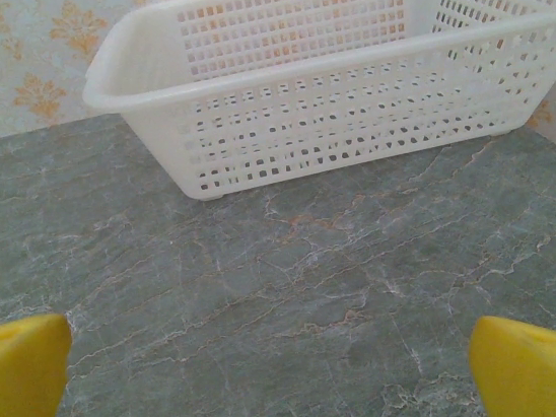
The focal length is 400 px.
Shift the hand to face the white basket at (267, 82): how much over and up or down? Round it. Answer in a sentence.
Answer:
It needs 0.00m left and 0.03m up.
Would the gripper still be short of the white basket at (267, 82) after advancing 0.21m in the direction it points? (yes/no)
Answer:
No
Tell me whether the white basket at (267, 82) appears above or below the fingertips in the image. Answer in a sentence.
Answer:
In the image, the white basket at (267, 82) is above the fingertips.
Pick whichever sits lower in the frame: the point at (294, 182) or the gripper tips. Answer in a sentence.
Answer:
In the frame, the gripper tips appear lower than the point at (294, 182).
